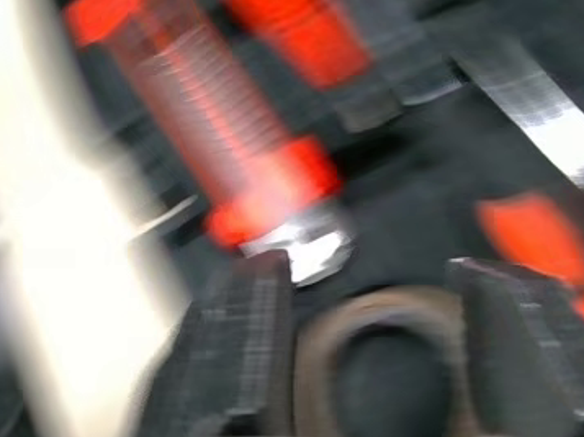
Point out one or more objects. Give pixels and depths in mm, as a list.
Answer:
- tape roll [378, 388]: 156 mm

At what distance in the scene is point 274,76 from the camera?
207 millimetres

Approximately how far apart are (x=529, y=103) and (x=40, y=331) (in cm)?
15.7

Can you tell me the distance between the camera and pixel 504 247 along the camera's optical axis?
0.567 ft

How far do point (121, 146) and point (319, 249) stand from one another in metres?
0.07

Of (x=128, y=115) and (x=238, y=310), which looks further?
(x=128, y=115)

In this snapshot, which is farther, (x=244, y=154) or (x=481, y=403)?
(x=244, y=154)

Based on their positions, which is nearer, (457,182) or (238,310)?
(238,310)

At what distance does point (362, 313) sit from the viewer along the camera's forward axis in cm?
16.6

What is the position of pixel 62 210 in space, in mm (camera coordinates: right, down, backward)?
(-70, -2, -204)

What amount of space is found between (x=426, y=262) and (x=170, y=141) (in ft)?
0.28

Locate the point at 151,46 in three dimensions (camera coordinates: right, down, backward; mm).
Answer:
(-46, -57, -222)

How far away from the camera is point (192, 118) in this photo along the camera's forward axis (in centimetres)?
20.4

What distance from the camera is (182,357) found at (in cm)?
7.0

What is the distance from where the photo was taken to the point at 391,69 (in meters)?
0.20

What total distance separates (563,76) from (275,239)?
9.7cm

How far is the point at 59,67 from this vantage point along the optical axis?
9.13 inches

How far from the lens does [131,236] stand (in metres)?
0.20
